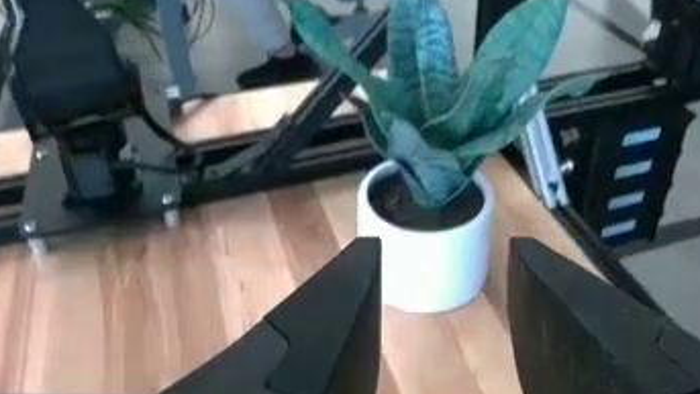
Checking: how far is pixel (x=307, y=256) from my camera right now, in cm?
Roughly 54.3 cm.
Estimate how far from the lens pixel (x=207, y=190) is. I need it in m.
Roughly 0.600 m.
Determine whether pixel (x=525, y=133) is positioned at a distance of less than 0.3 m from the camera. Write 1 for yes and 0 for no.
0
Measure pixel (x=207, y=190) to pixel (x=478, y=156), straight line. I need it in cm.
Roughly 27.1 cm.
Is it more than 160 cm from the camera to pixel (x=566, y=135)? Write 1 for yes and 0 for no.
0
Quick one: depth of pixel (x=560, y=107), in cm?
Roughly 68.6 cm.
